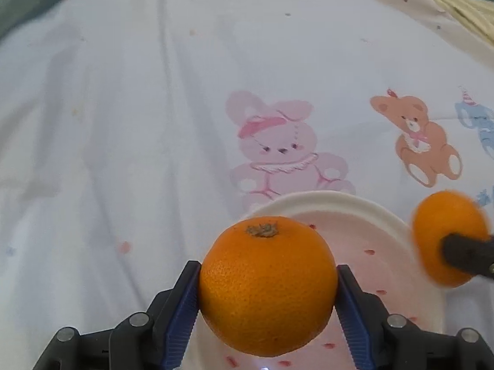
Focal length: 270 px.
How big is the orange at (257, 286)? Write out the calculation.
Real size ≈ 5.5 cm
Edge pixels: (198, 286), (337, 286)
Apparent size = 337 - 198 = 139 px
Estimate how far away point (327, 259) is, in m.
0.102
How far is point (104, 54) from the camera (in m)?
0.277
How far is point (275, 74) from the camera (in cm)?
29.5
